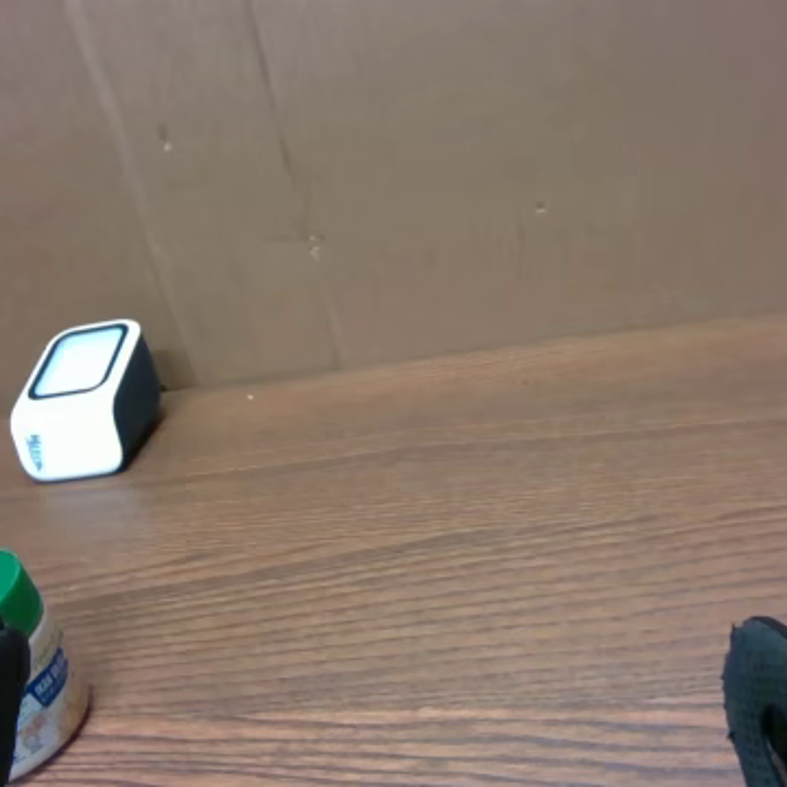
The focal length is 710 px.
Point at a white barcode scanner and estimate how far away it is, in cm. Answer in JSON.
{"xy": [86, 412], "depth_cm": 54.3}
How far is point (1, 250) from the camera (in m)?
0.66
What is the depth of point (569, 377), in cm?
55.2
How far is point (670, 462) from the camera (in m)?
0.43
